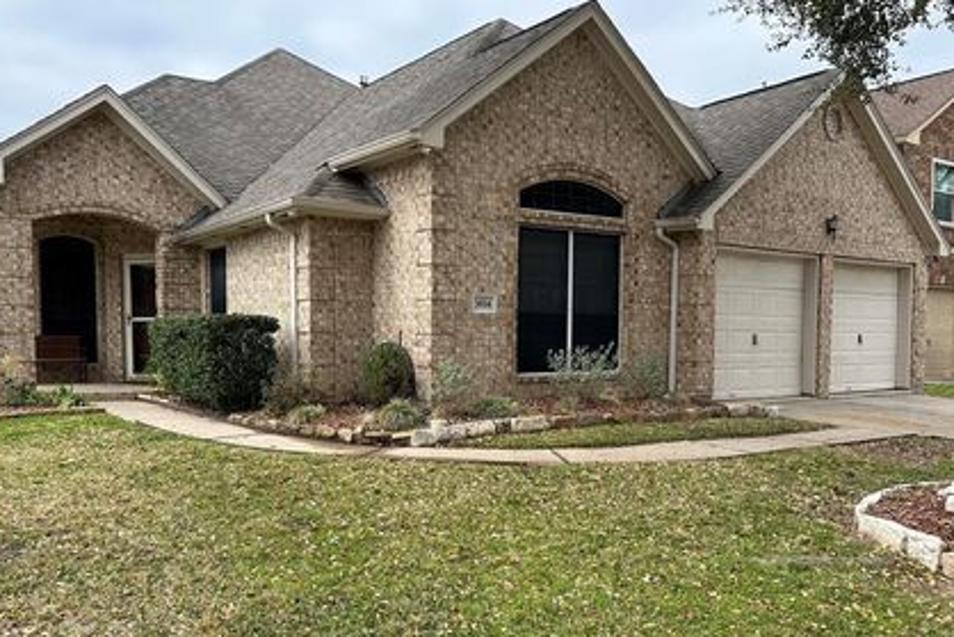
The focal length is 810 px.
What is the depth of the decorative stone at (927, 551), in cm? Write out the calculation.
Edges: (905, 544), (942, 554)
True size ≈ 25.2 cm
Size in pixels = sqrt((942 - 905)^2 + (554 - 544)^2) = 38 px
Depth = focal length * true size / size in pixels = 810 * 25.2 / 38 = 537.2 cm
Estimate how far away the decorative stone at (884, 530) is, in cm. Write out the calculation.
Edges: (853, 519), (906, 539)
True size ≈ 39.3 cm
Size in pixels = sqrt((906 - 853)^2 + (539 - 519)^2) = 57 px
Depth = focal length * true size / size in pixels = 810 * 39.3 / 57 = 558.5 cm
